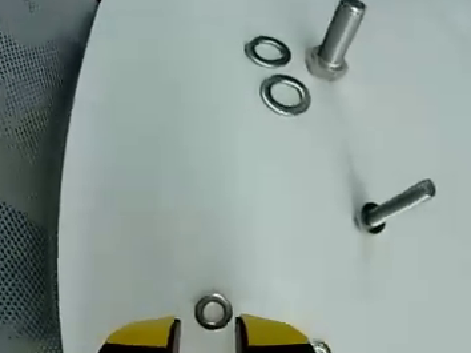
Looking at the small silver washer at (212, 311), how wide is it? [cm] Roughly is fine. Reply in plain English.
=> I'd say 2 cm.
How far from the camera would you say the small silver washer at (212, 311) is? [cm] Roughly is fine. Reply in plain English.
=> The small silver washer at (212, 311) sits about 14 cm away.
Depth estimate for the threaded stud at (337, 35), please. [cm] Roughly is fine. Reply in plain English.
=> I'd say 15 cm.
